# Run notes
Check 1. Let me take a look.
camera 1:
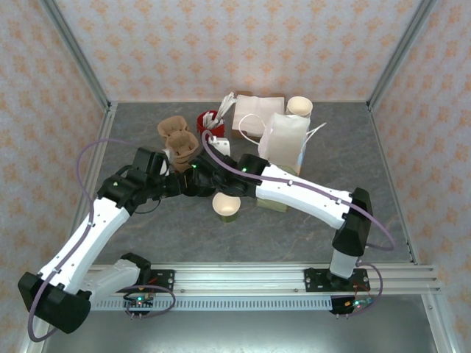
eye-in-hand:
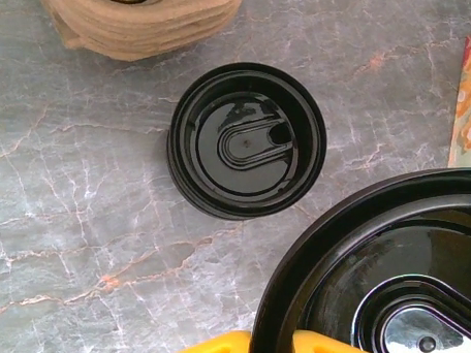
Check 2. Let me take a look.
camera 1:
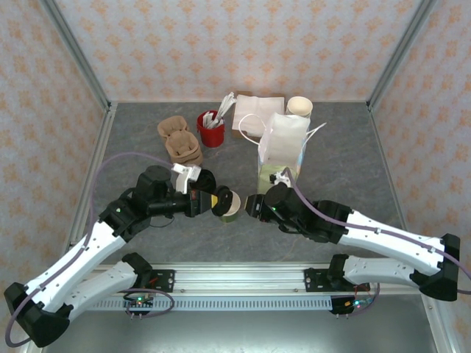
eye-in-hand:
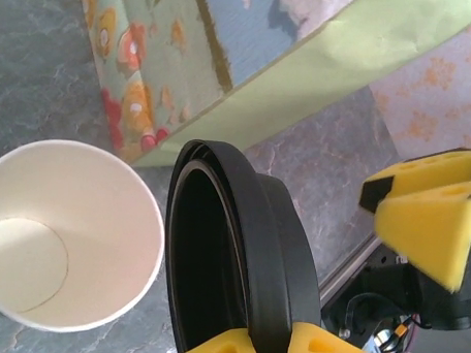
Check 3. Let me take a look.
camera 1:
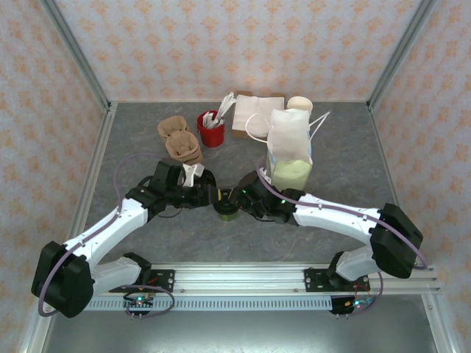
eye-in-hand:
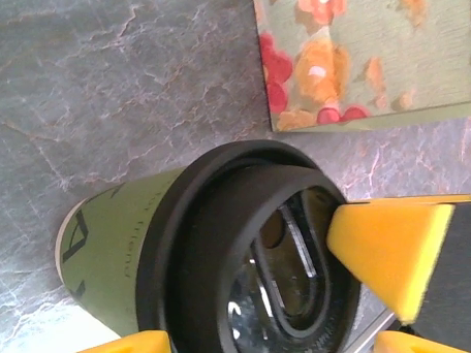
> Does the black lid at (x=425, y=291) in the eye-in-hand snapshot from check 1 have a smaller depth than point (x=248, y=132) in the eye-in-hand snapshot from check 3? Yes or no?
Yes.
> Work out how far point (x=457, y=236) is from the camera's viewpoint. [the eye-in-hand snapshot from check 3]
10.5 centimetres.
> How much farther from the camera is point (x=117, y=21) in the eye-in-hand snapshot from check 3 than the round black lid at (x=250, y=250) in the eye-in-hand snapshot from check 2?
13.6 centimetres.
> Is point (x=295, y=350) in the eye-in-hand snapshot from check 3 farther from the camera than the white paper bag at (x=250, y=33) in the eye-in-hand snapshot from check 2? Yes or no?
No.
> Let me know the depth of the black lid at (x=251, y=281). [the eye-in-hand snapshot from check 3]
11.1 centimetres.
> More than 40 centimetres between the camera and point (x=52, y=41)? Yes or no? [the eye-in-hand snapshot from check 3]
No.
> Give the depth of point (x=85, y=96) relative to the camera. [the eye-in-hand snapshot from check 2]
33.8 centimetres.
